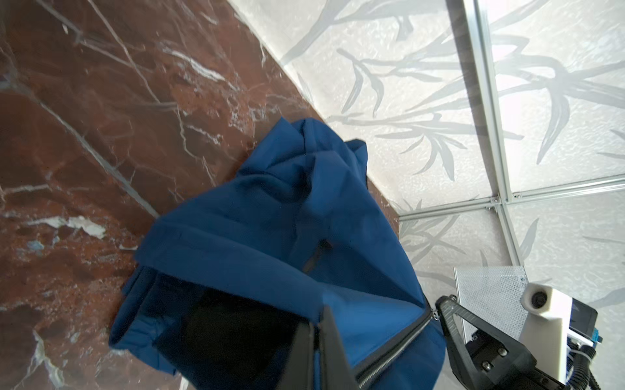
[request] I'd like the distance from the camera to the zipper at [398, 347]. No need to be exact.
[reply] 0.17 meters.
[request] Along the viewing direction, how far away is pixel [431, 28]? No need to be exact.
[reply] 0.47 meters.
[request] Tell me the depth offset from pixel [172, 135] to pixel [519, 94]. No need to be exact.
[reply] 0.22 meters.
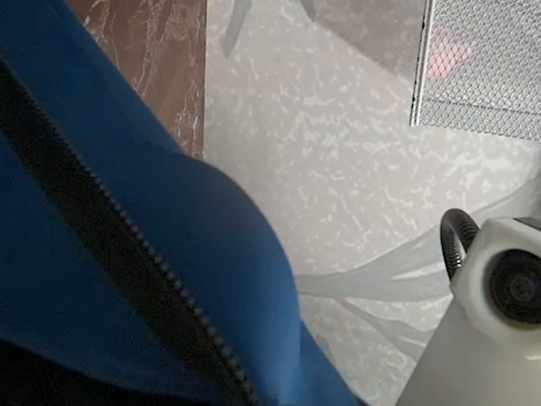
[request] I'd like the distance from the camera to pixel [358, 101]. No need to be exact.
[reply] 0.60 meters.
[request] Along the viewing direction, how far away is pixel [478, 115]? No need to be exact.
[reply] 0.48 meters.
